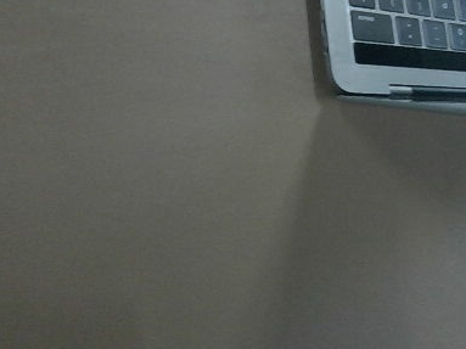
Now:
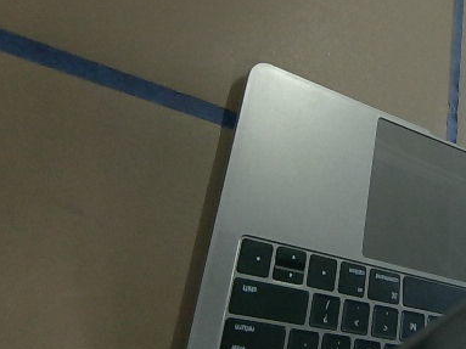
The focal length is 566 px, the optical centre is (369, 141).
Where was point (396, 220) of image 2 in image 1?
out of view
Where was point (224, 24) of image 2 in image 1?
out of view
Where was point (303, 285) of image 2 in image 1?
out of view
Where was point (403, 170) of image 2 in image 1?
out of view
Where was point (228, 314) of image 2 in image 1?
out of view
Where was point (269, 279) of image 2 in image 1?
out of view
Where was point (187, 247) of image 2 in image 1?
out of view
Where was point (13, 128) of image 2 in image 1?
out of view
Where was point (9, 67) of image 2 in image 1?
out of view
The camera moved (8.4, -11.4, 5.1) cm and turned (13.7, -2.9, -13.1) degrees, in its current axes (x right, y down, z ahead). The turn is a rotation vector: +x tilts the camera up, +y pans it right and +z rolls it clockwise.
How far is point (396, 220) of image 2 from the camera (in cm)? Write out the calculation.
In image 1: out of view, so can't triangulate
Depth: about 33.5 cm
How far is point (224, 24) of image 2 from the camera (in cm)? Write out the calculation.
In image 1: out of view, so can't triangulate
Depth: about 31.1 cm
